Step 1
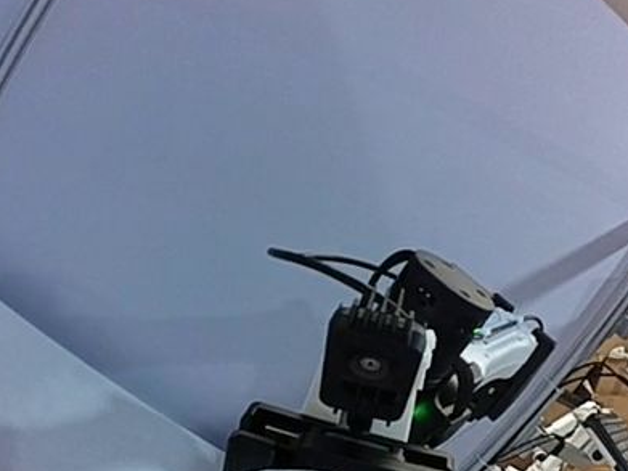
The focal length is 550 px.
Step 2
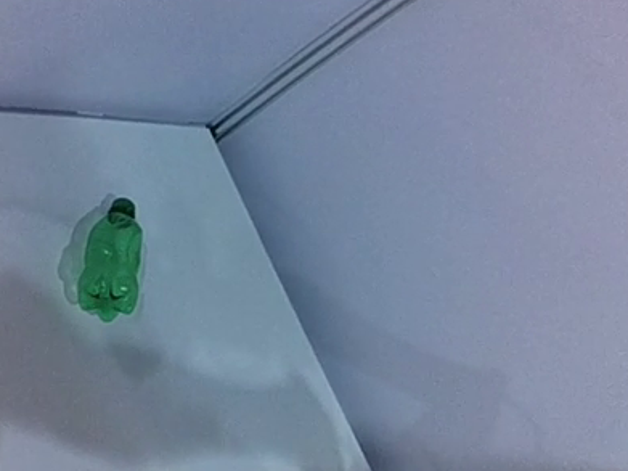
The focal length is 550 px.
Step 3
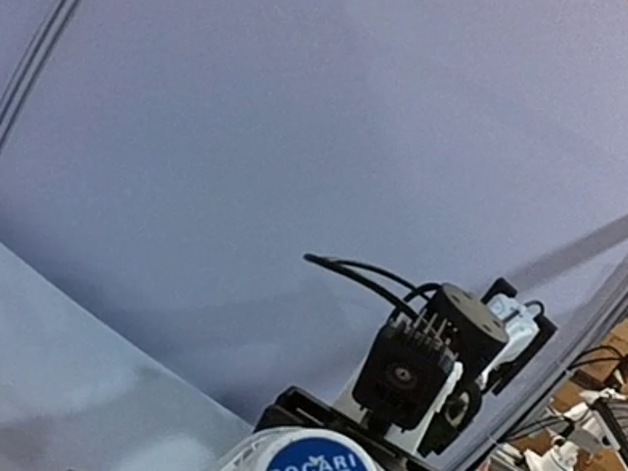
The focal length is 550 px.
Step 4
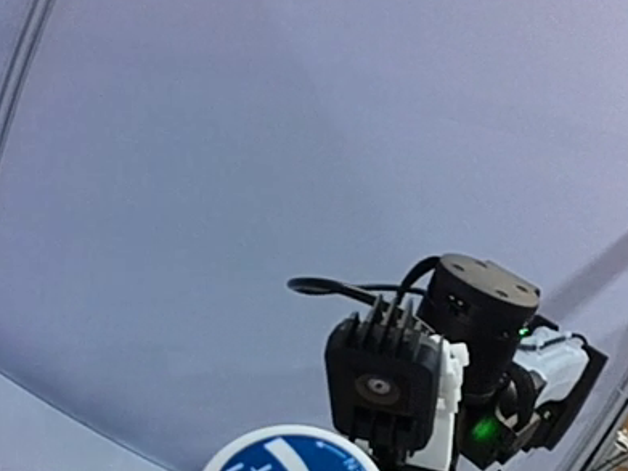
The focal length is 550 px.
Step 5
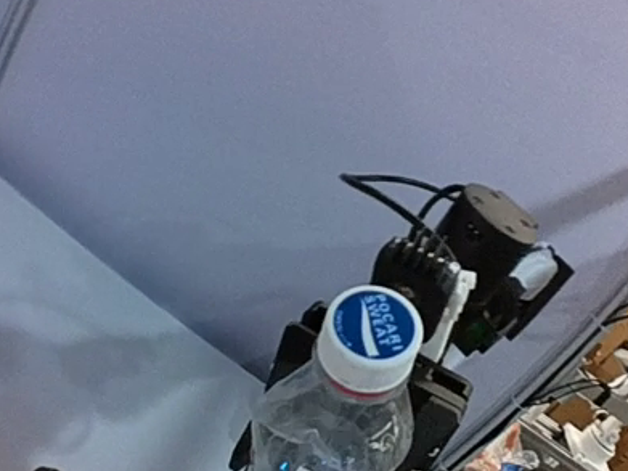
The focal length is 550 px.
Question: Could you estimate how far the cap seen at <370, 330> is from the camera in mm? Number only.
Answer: 153

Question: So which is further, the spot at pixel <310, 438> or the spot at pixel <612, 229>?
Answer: spot at pixel <612, 229>

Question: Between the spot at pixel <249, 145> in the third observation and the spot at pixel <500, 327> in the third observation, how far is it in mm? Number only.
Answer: 570

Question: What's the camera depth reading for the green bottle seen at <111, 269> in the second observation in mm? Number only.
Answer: 514

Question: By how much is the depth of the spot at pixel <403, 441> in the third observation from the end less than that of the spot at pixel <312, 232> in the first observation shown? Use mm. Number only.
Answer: 534

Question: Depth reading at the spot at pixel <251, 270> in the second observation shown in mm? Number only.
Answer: 795

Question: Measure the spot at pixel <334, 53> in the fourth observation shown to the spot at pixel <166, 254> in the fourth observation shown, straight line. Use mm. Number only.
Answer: 360

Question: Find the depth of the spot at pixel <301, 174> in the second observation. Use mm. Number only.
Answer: 870

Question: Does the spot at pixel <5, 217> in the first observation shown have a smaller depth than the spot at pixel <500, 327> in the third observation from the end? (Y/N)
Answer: N.

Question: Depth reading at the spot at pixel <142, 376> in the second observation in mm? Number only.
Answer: 547

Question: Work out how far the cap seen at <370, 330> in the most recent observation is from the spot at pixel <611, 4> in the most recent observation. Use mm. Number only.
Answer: 709

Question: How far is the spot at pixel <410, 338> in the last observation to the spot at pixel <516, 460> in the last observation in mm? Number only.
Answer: 1045

